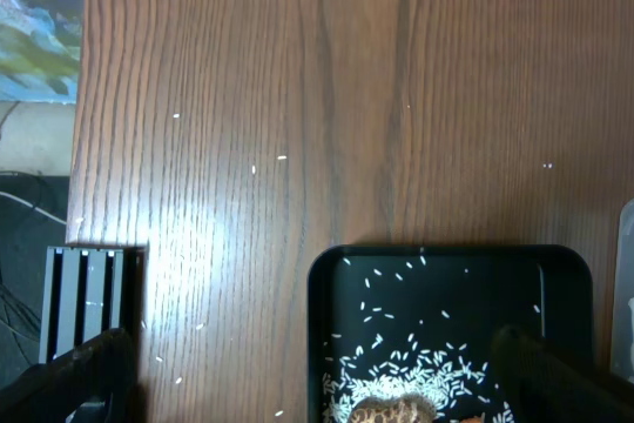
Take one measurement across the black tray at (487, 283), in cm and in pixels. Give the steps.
Physical size ≈ 18.9 cm
Edge pixels: (308, 333), (592, 333)
Apparent size = 592 - 308 = 284 px
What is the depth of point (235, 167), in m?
0.300
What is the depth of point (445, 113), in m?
0.296
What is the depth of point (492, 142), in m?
0.294
